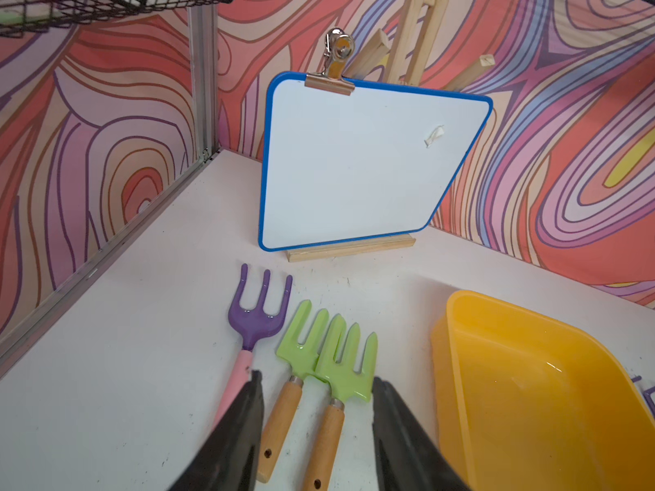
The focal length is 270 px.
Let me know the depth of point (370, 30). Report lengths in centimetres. 42.9 centimetres
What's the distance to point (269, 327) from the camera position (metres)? 0.341 metres
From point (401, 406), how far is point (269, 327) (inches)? 11.1 inches
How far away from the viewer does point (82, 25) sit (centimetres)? 27.2 centimetres
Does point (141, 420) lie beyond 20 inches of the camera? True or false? False
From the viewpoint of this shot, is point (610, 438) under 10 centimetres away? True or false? False
